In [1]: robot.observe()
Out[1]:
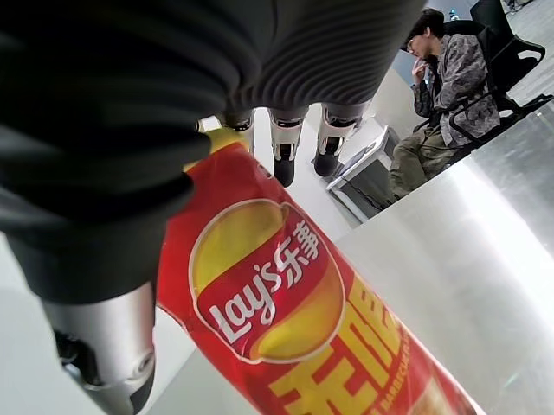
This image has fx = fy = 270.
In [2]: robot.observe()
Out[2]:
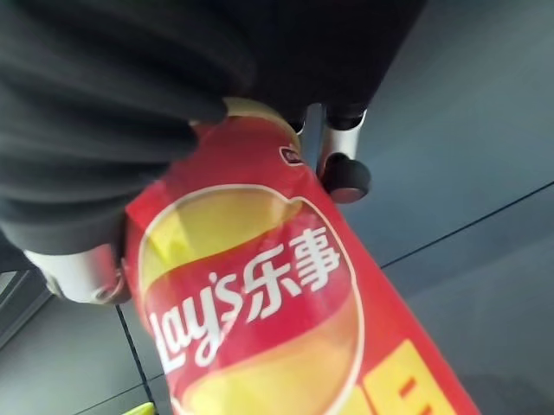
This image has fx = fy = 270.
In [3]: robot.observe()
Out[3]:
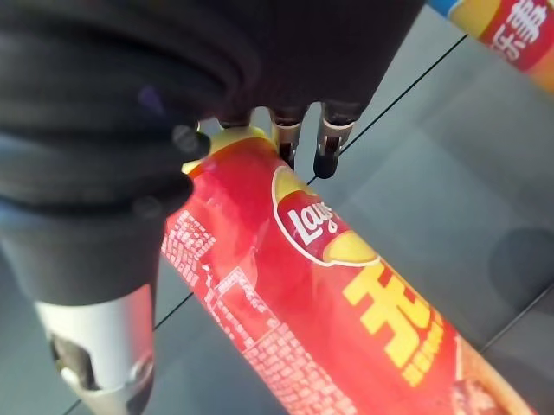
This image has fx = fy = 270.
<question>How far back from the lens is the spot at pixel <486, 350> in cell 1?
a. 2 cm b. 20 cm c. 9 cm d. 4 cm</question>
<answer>b</answer>
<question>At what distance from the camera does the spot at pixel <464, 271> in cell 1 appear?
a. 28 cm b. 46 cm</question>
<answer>a</answer>
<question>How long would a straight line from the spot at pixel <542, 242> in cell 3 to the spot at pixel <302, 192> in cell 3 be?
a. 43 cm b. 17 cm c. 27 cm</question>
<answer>c</answer>
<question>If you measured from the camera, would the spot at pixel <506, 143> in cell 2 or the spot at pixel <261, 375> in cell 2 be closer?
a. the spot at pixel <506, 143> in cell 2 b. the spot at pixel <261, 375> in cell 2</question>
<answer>b</answer>
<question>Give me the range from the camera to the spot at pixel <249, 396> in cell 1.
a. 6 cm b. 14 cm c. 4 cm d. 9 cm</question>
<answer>d</answer>
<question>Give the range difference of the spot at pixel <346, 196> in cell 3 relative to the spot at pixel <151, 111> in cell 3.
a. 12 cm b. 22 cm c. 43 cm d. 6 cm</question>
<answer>b</answer>
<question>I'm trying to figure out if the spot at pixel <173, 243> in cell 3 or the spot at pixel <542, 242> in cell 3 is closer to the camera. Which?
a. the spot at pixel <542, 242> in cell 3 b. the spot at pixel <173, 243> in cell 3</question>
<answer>b</answer>
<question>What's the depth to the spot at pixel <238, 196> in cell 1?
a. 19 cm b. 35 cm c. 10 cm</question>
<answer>c</answer>
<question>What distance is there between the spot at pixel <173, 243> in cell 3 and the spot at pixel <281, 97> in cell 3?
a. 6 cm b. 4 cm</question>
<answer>a</answer>
